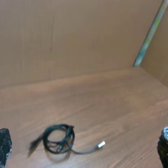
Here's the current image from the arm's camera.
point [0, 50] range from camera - 65cm
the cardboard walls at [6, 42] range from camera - 64cm
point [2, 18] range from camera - 58cm
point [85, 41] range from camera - 84cm
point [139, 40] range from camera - 105cm
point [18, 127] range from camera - 60cm
